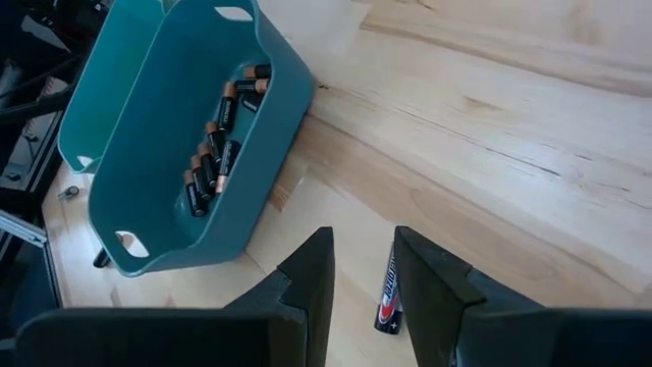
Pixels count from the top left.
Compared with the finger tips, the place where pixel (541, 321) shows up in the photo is lower.
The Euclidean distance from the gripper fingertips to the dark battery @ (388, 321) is 87 millimeters.
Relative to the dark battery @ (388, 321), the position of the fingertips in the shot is higher.
